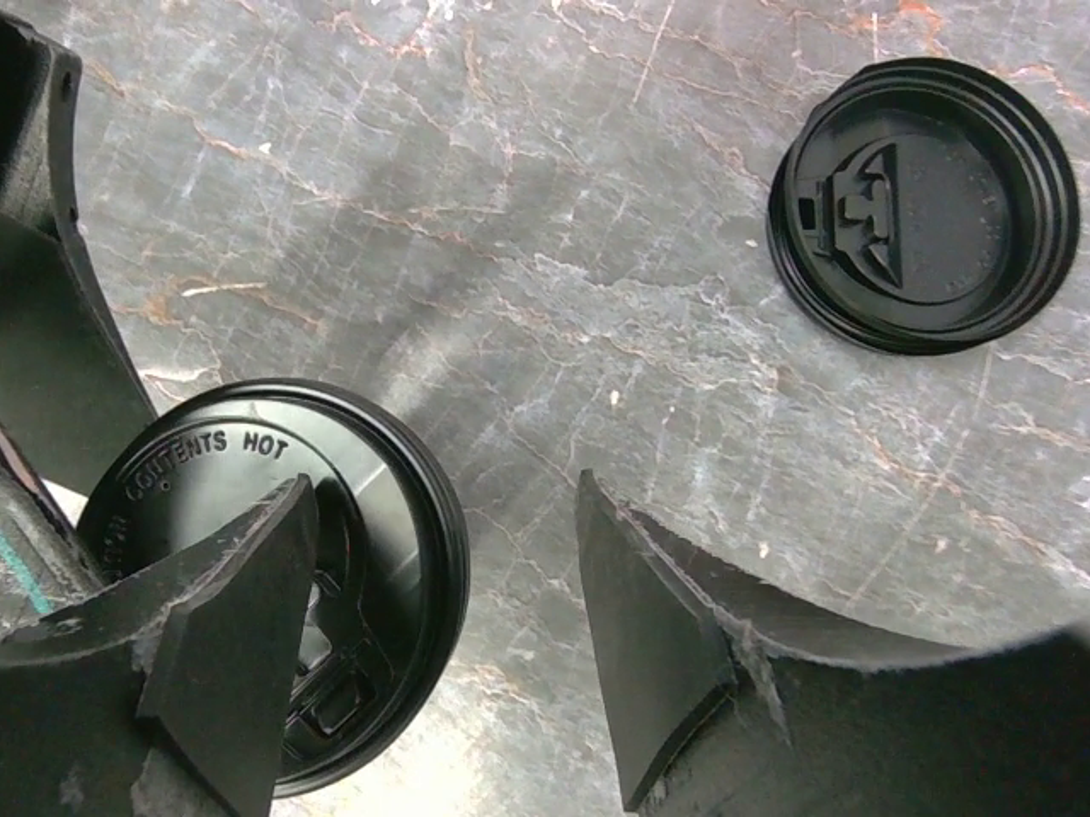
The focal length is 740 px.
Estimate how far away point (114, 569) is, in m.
0.156
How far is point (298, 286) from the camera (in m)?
0.285
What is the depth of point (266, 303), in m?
0.286
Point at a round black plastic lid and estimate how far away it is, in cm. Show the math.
Position in the image: (925, 191)
Endpoints: (801, 134), (1054, 291)
Size in the image = sqrt((1054 - 801)^2 + (291 - 134)^2) = 298 px
True size: about 9.1 cm
Distance from the camera = focal length * true size / size in the image = 740 * 9.1 / 298 = 22.6 cm
